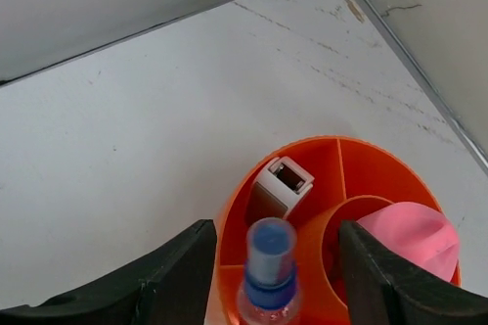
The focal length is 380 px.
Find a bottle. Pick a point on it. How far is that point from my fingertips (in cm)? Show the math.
Where the fingertips would meet: at (277, 227), depth ≈ 14.9 cm
Bottle: at (268, 295), depth ≈ 15.6 cm
Forward = object depth − fingertip depth = 15.6 − 14.9 = 0.7 cm
Right of the fingertips ≈ -0.4 cm
Down from the fingertips ≈ 2.8 cm
Straight-line distance = √(forward² + right² + down²) = √(0.7² + (-0.4)² + 2.8²) = 2.9 cm
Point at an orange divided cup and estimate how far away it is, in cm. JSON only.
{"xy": [360, 177], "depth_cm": 26.4}
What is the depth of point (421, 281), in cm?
8.5
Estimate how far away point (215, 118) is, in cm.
30.8
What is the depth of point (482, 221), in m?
0.378
